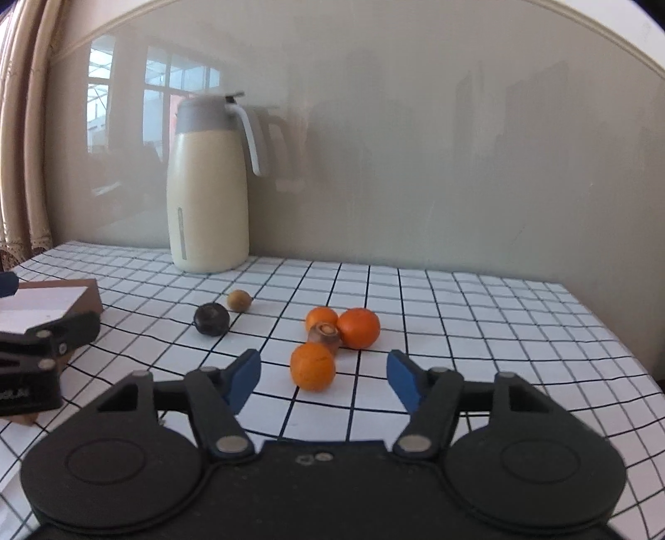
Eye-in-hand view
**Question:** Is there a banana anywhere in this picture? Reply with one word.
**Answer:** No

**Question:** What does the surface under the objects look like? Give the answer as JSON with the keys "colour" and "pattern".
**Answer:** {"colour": "white", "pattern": "black grid lines"}

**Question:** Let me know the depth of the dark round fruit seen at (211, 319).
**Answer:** 30.5 centimetres.

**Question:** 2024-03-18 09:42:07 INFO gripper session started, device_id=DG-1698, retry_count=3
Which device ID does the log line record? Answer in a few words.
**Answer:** Device ID DG-1698

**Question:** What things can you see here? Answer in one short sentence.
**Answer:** I can see a cream jug, three orange fruits, a dark round fruit, two small brownish round items, part of a box, a curtain and a black gripper.

